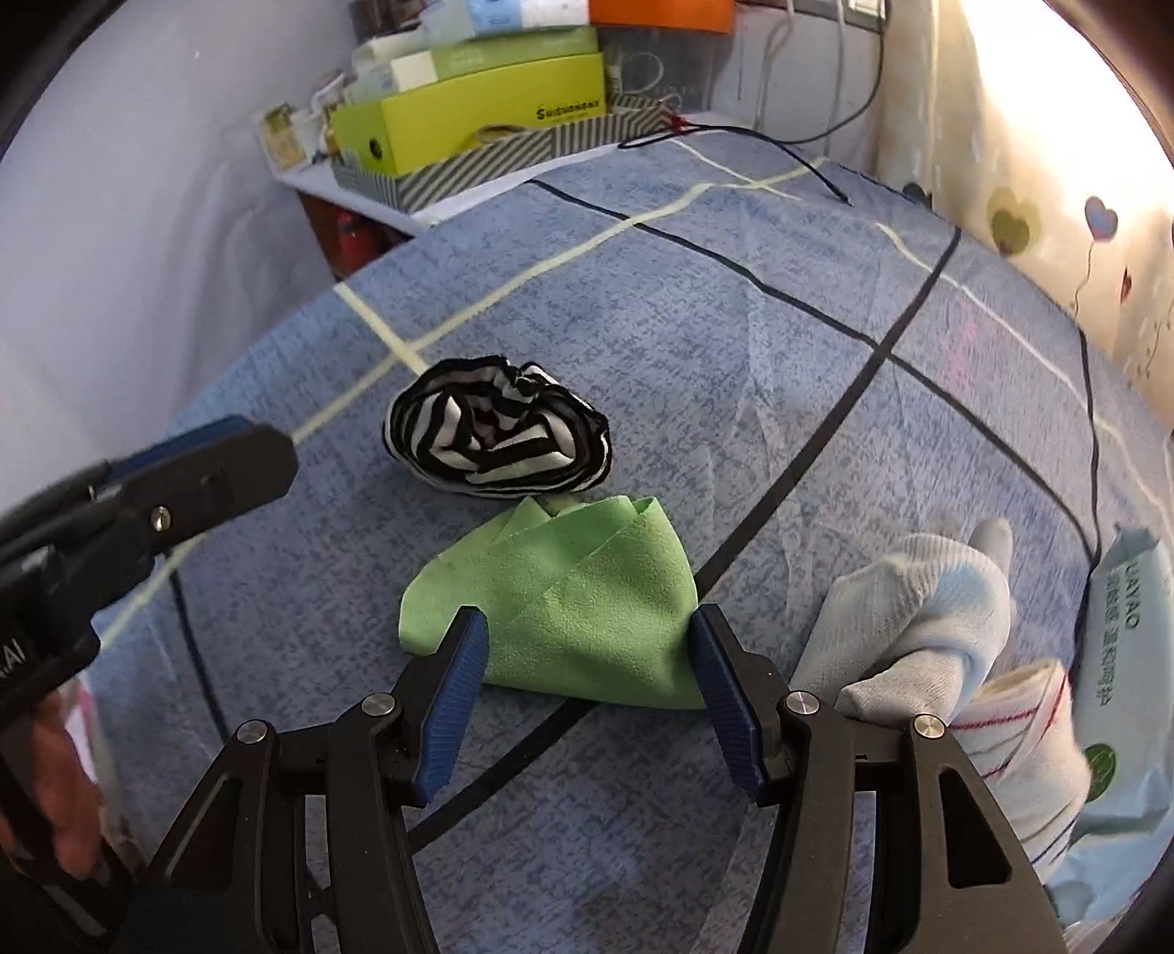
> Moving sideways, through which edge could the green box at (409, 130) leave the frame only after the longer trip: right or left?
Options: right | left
right
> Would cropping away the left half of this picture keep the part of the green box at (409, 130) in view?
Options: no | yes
no
